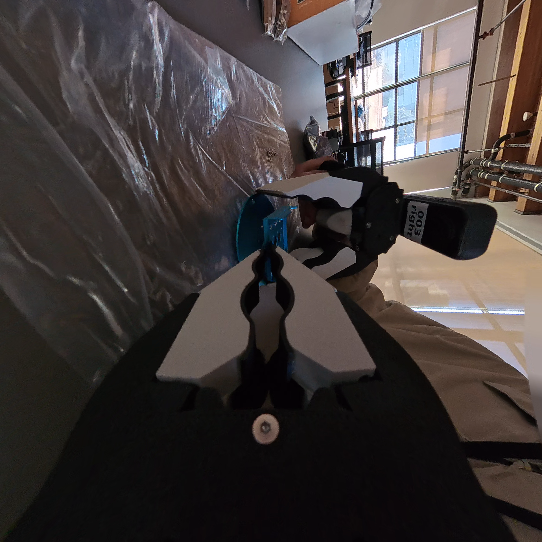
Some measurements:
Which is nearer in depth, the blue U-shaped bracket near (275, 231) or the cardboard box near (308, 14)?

The blue U-shaped bracket.

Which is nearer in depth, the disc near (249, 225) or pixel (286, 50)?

The disc near (249, 225).

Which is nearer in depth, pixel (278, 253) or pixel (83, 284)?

Pixel (83, 284).

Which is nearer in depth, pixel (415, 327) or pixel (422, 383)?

Pixel (422, 383).

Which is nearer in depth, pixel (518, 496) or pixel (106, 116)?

Pixel (106, 116).

